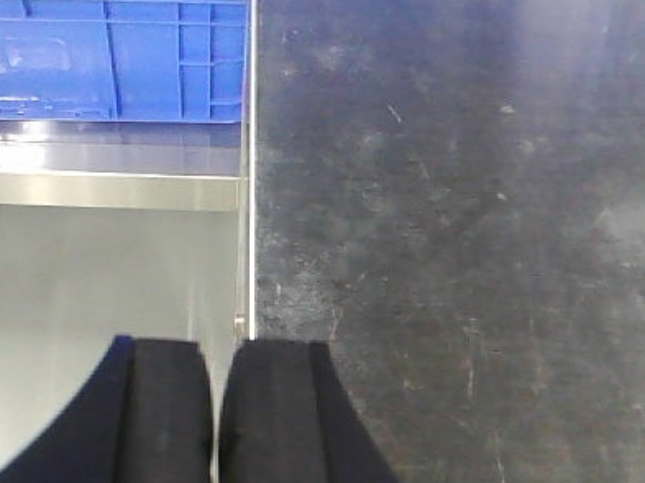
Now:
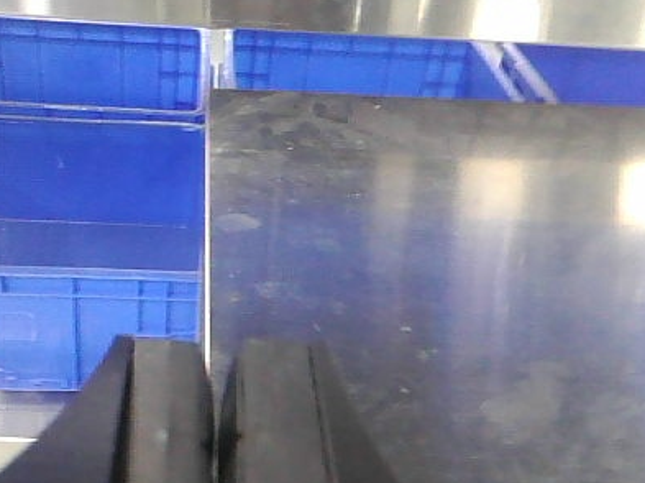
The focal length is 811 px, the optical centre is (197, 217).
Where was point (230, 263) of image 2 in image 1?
[284, 20]
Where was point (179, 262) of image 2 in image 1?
out of view
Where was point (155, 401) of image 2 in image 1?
moved
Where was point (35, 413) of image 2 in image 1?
[78, 145]
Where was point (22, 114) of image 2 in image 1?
out of view
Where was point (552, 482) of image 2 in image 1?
out of view
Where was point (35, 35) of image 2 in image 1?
out of view
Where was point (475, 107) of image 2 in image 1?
out of view
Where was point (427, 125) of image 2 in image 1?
out of view
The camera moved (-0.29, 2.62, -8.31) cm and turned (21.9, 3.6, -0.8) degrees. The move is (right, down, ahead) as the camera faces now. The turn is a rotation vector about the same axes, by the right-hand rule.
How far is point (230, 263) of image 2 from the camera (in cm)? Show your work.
Match in image 1: (284, 20)
Lens distortion: small
Corrected for the turn = (284, 20) rotated by (-21.9, -3.6, 0.8) degrees = (232, 336)
Parallax in y = 336 - 263 = 73 px
Pixels from centre = 336 - 217 = 119 px
Depth = (focal length * move down - pixels from centre * move ahead) / parallax = (811 * 2.62 - 119 * (-8.31)) / 73 = (2124.82 - (-988.89)) / 73 = 3113.71 / 73 = 42.7 cm
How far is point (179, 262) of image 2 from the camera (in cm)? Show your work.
Match in image 1: out of view, so can't triangulate
Depth ~ 108.3 cm
